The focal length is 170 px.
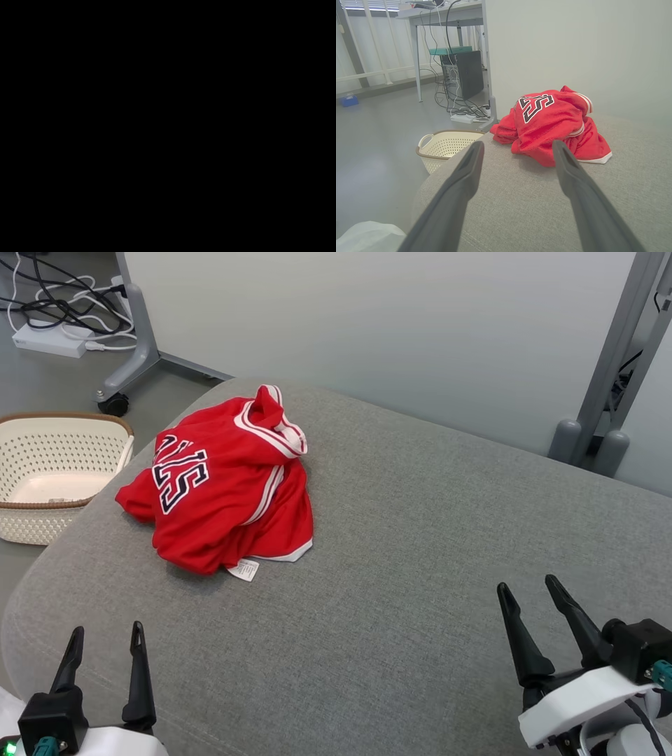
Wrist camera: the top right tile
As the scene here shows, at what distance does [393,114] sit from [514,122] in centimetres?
172.4

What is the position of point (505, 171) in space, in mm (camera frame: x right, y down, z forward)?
(3, 79, 309)

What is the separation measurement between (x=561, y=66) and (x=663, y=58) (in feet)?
1.239

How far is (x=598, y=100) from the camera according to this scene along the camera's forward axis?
2.426 feet

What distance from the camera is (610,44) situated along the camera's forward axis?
624 millimetres

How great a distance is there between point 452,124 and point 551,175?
1.234 meters

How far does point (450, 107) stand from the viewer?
172.2cm

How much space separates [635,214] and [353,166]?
130.9 centimetres

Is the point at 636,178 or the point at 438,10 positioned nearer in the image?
the point at 636,178

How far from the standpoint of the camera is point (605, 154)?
0.286m

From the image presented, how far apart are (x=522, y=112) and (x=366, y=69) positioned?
2483 millimetres

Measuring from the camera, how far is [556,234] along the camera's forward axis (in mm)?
207

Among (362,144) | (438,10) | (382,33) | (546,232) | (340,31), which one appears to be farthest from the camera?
(382,33)

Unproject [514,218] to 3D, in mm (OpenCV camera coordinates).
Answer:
(14, 123, 232)

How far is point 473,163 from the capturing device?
8.7 cm

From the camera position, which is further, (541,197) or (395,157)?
(395,157)

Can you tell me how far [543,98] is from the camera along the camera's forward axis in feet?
0.977

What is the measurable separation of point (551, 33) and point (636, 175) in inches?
27.20

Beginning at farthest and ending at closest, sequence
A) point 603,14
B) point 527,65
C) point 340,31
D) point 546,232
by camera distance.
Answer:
1. point 340,31
2. point 527,65
3. point 603,14
4. point 546,232

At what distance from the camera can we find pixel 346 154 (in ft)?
3.796

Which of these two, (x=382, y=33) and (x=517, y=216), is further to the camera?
(x=382, y=33)

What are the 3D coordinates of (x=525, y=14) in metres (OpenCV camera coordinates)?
(0.096, -0.511, 0.777)

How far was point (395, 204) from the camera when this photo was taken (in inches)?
29.76
